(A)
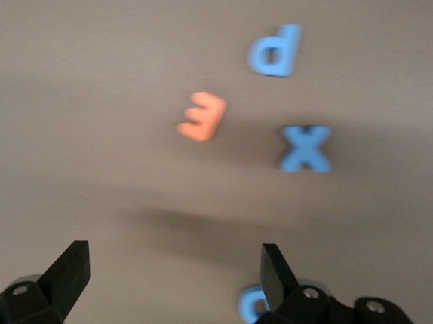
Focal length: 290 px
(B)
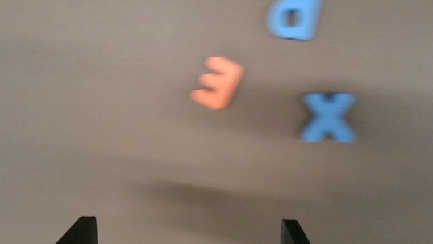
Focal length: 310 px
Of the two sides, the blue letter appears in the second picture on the right.
